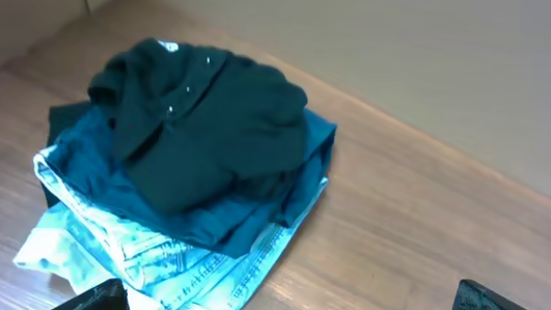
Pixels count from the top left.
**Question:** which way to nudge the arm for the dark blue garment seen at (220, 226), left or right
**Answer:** Left

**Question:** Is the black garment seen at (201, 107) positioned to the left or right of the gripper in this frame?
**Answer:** Left

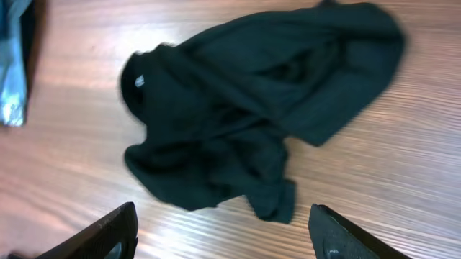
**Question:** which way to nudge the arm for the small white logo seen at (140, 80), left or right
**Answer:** Left

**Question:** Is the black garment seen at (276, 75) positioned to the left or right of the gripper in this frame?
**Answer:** Right

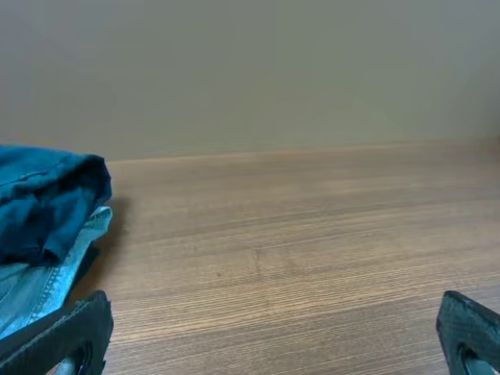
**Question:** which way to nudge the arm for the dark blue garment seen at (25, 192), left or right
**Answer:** Left

